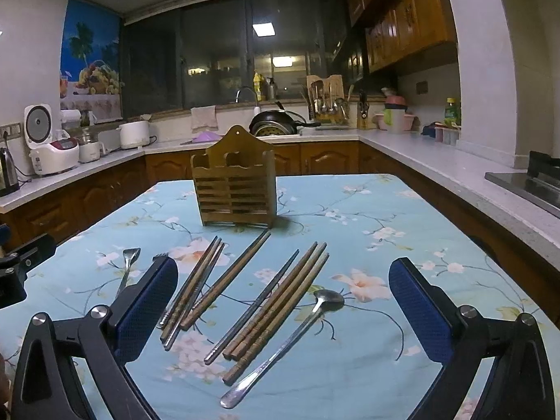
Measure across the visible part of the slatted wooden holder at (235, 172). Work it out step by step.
Physical size ~ 18.6 cm
Opposite edges: (232, 127), (235, 223)
Apparent size = sqrt((235 - 232)**2 + (223 - 127)**2) = 96 px
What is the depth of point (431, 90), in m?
1.398
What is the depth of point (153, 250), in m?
0.382
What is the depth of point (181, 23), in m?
1.918
